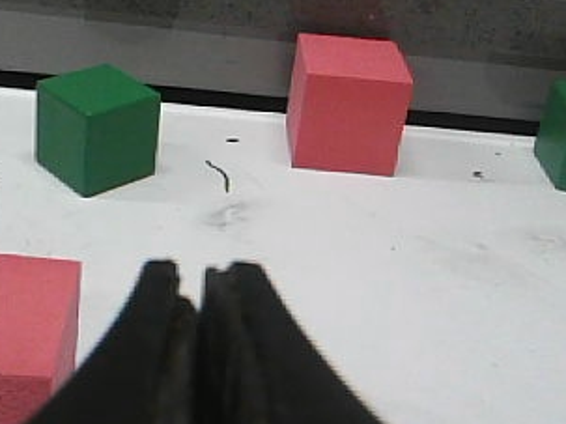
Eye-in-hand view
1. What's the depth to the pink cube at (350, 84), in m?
I'd estimate 0.501 meters.
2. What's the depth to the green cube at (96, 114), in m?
I'd estimate 0.456 meters.
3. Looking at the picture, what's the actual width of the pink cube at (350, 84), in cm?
Around 6.6 centimeters, I'd say.
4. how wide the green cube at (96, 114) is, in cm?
6.4 centimeters or so.
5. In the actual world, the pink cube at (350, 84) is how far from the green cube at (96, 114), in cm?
approx 14.2 centimeters
